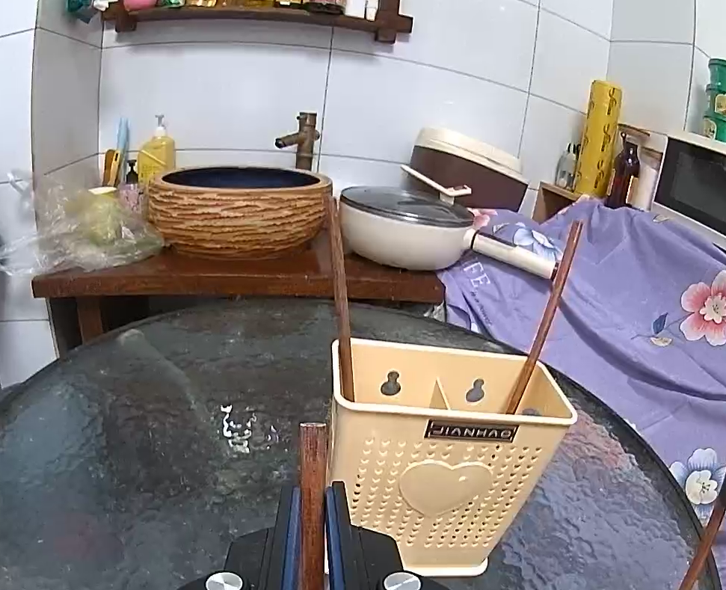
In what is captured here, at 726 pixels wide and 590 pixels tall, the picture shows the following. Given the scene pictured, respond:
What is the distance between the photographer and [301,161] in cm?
112.4

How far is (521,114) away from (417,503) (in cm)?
131.5

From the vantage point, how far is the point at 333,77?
3.715 feet

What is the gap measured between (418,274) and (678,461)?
24.45 inches

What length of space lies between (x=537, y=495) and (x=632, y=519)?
0.114m

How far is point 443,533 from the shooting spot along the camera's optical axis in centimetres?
27.5

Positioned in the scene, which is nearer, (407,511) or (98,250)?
(407,511)

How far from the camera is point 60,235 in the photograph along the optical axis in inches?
28.65

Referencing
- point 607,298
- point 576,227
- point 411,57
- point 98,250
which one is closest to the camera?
point 576,227

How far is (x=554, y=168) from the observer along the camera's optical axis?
1.371 meters

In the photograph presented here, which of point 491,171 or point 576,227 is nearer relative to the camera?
point 576,227

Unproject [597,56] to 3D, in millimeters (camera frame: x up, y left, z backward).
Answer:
(827, -788, -1241)

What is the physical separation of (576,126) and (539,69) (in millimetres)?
227

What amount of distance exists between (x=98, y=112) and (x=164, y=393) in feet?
3.097

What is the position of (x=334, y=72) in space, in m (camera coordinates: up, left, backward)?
(0.602, 0.061, -1.128)

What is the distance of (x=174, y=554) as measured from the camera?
10.83 inches

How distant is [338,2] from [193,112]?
1.521ft

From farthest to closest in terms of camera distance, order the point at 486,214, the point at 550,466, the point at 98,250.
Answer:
the point at 486,214
the point at 98,250
the point at 550,466

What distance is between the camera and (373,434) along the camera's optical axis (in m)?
0.233

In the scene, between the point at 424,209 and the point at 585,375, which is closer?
the point at 585,375

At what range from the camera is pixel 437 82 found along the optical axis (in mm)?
1196

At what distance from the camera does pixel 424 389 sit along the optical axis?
303 millimetres

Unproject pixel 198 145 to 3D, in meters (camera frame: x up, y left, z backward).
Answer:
(0.410, 0.419, -1.118)
